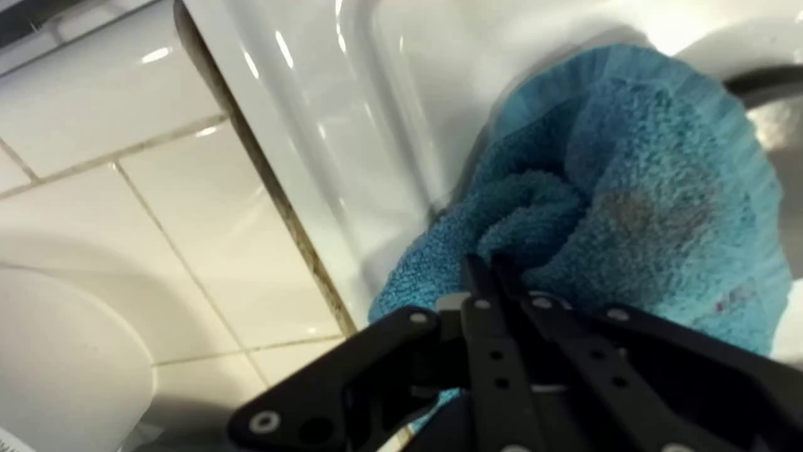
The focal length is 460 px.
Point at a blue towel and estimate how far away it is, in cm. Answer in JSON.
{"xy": [658, 207], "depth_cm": 12.7}
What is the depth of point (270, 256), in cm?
20.2
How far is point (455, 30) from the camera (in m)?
0.159
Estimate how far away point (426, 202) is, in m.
0.191
